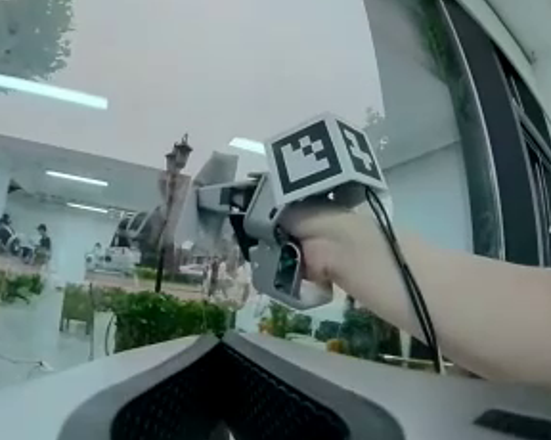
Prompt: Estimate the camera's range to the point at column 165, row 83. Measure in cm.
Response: 61.4 centimetres

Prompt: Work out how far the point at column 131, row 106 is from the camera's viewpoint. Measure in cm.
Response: 57.9 centimetres

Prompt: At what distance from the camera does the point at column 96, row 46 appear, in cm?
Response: 54.1 centimetres

